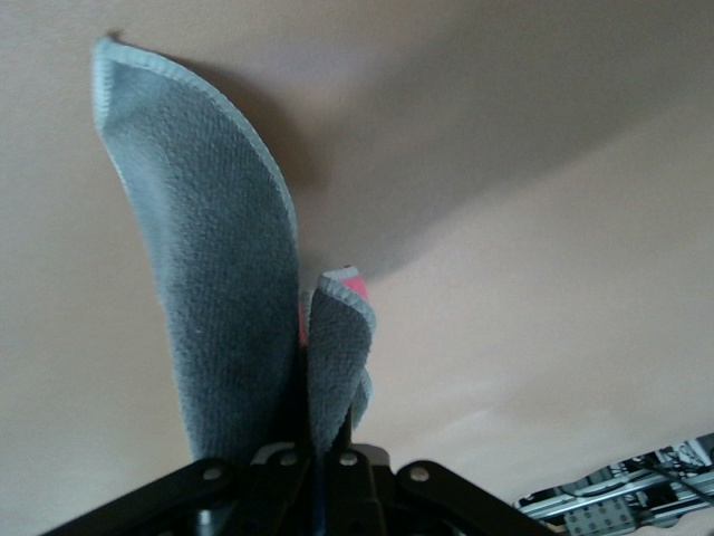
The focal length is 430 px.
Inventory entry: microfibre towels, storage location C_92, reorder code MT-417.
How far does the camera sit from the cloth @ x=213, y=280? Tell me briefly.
The estimated depth of the cloth @ x=213, y=280 from the camera is 140mm.
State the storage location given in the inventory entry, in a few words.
Location C_92
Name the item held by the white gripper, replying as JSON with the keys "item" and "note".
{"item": "blue-grey cloth", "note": "The gripper is black, not white."}
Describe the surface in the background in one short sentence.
The background is a plain, smooth beige surface with soft shadows across it.
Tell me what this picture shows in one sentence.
A black gripper holds a folded blue-grey cloth with a bit of pink showing, against a beige surface, with some metal equipment and cables in the lower right corner.
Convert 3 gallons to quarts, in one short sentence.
Three gallons equal 12 quarts.
